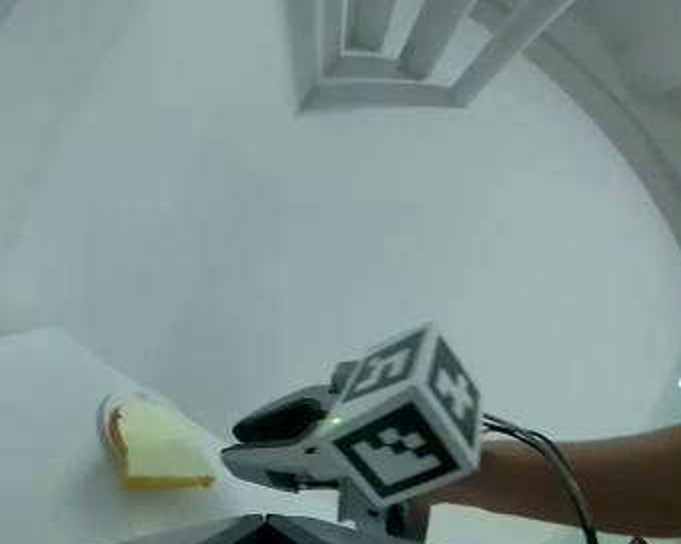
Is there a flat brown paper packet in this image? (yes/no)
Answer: no
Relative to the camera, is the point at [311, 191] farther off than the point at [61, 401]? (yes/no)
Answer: yes
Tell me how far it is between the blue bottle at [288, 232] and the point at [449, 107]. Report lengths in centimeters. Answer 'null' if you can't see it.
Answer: null
